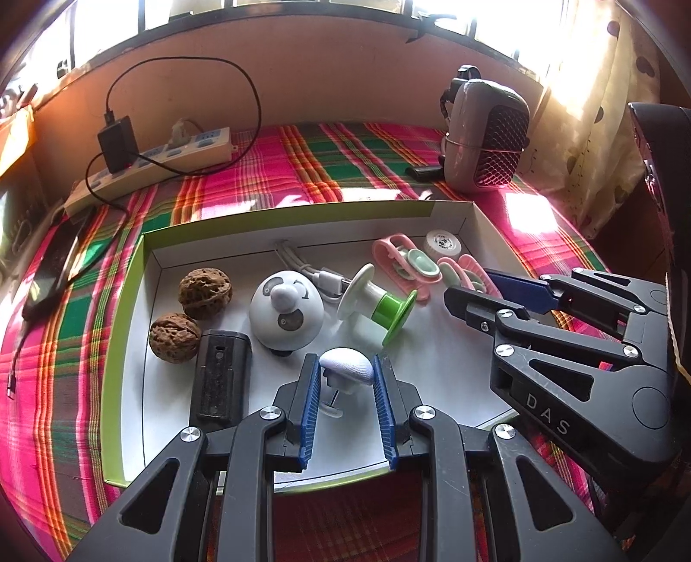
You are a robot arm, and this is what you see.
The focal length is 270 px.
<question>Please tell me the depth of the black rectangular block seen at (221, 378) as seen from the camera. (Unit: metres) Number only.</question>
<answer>0.103</answer>
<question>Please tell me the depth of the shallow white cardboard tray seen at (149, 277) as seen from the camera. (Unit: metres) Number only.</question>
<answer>0.139</answer>
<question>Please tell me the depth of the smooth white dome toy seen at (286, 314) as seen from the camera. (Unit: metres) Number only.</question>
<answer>0.127</answer>
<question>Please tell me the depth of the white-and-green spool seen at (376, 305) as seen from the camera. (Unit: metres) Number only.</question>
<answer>0.130</answer>
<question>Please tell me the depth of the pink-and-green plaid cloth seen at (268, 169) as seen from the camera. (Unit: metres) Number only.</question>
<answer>0.257</answer>
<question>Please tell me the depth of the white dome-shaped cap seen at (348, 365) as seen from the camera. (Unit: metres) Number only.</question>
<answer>0.107</answer>
